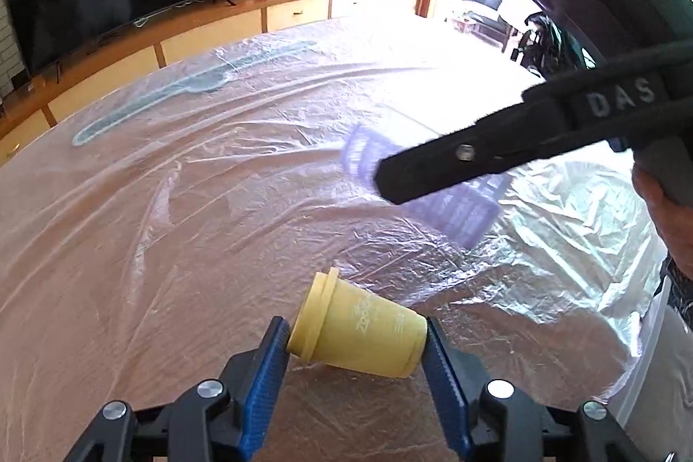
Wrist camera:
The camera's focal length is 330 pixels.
Side to side, the width of the yellow paper cup is about 1 in.
In the real scene, the wooden table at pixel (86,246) and the yellow paper cup at pixel (357,336) are separated by 6 in, point to point.
